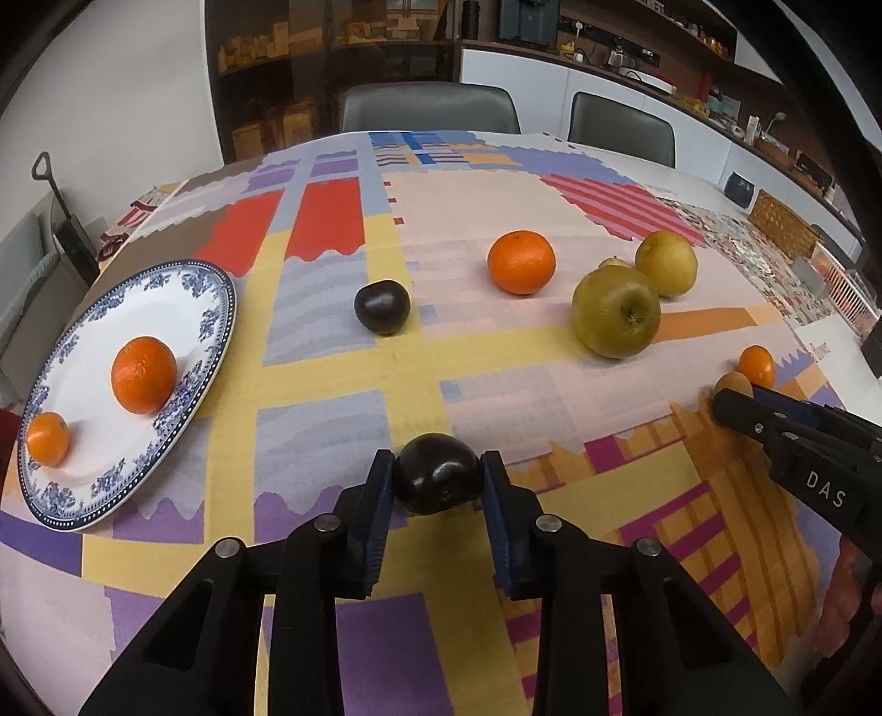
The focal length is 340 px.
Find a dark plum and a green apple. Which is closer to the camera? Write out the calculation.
Dark plum: pixel (437, 481), depth: about 10.1 cm
Green apple: pixel (615, 319), depth: about 14.1 cm
Comparison: 10.1 < 14.1
Closer: dark plum
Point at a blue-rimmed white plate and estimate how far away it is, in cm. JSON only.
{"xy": [215, 325], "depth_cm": 15.9}
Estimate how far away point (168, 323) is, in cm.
17.0
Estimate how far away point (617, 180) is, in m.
0.400
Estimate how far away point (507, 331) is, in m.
0.177
